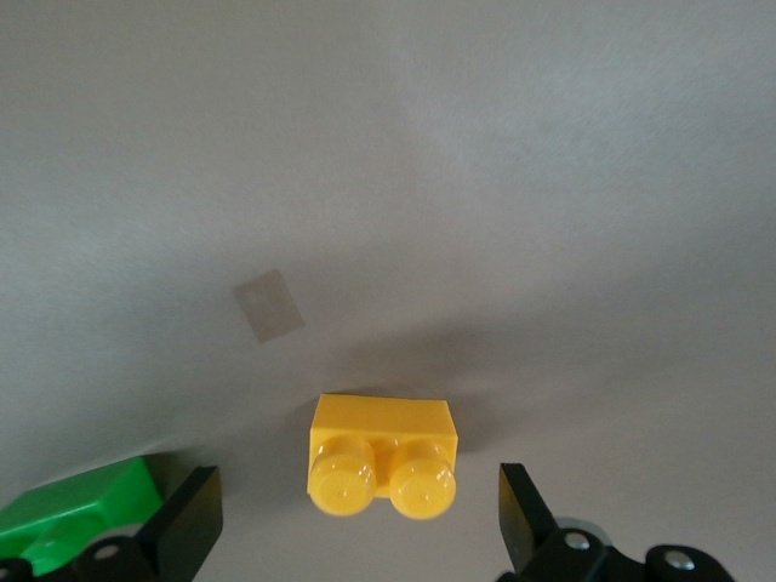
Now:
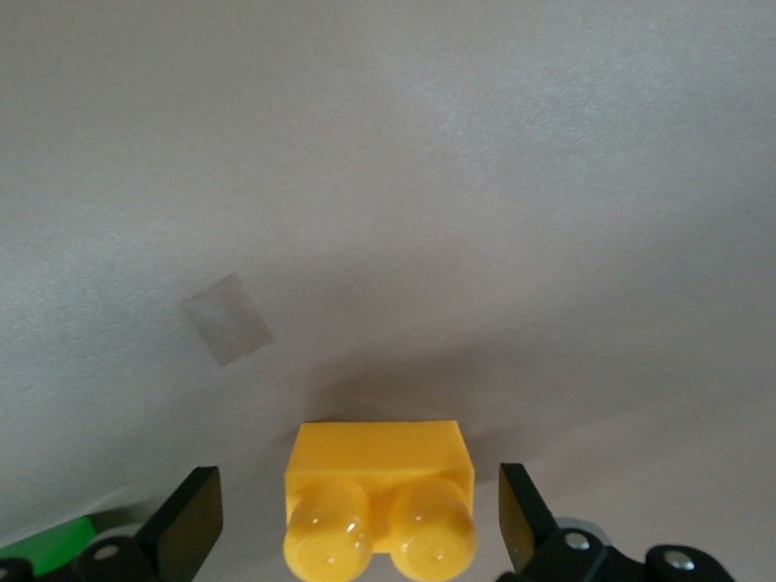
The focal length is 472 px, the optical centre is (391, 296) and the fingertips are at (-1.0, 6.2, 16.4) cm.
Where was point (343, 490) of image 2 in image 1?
[355, 445]
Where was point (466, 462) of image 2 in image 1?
[452, 431]
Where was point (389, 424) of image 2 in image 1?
[393, 400]
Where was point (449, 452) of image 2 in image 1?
[439, 423]
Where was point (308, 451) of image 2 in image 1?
[327, 415]
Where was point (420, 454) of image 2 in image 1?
[415, 423]
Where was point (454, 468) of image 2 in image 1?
[442, 435]
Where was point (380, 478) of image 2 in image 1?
[383, 438]
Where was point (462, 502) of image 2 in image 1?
[446, 459]
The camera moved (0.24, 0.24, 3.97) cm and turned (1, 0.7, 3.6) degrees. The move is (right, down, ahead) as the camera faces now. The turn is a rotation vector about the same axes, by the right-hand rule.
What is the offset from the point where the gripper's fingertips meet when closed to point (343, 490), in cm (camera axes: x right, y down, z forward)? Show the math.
Match in image 1: (355, 445)
Lens distortion: small
Corrected for the turn = (355, 445) rotated by (-1, -0.7, -3.6) degrees = (359, 456)
Shift in y = 456 - 490 = -34 px
Pixels from centre = 456 - 296 = 160 px
Depth = (focal length * move down - pixels from centre * move ahead) / shift = (472 * 0.24 - 160 * 3.97) / (-34) = (113.28 - 635.2) / (-34) = -521.92 / (-34) = 15.4 cm
Right of the camera = (x - centre x) * depth / focal length = (343 - 391) * 15.4 / 472 = -1.6 cm
Down from the camera = (y - centre y) * depth / focal length = (490 - 296) * 15.4 / 472 = 6.3 cm
Offset = (right, down, depth) - fingertips = (-1.6, 6.3, 15.4) - (-1.0, 6.2, 16.4) = (-0.6, 0.1, -1.0) cm
Between the fingers? yes
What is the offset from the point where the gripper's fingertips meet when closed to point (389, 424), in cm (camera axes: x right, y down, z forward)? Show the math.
Match in image 1: (393, 400)
Lens distortion: small, but the shift is too small to rely on once the turn is undone
Depth ~ 18.5 cm
Right of the camera = (x - centre x) * depth / focal length = (389 - 391) * 18.5 / 472 = -0.1 cm
Down from the camera = (y - centre y) * depth / focal length = (424 - 296) * 18.5 / 472 = 5.0 cm
Offset = (right, down, depth) - fingertips = (-0.1, 5.0, 18.5) - (-1.0, 6.2, 16.4) = (0.9, -1.2, 2.1) cm
Between the fingers? no
